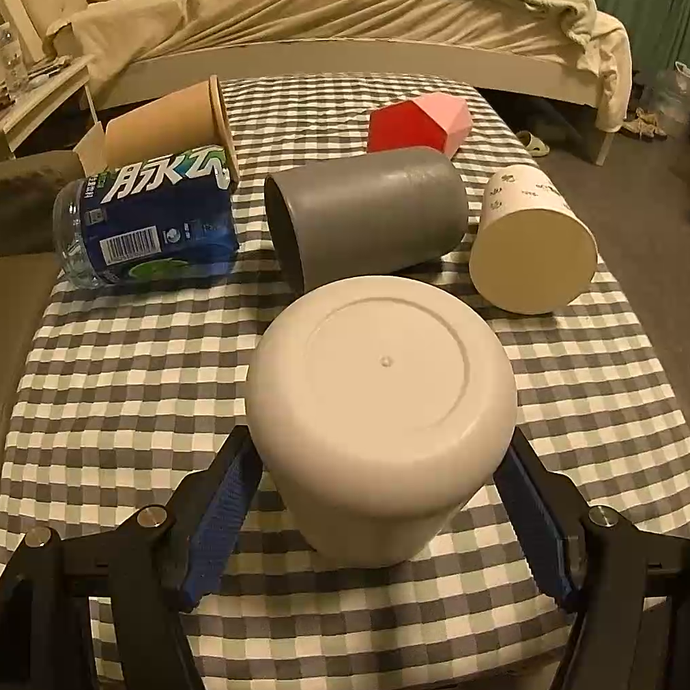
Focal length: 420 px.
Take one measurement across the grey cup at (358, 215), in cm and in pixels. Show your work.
Actual size ≈ 11.4 cm
Edge pixels: (271, 236), (466, 191)
Apparent size = √((466 − 271)² + (236 − 191)²) = 200 px
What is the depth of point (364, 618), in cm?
13.7
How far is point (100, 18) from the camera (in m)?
0.796
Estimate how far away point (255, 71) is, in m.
1.032
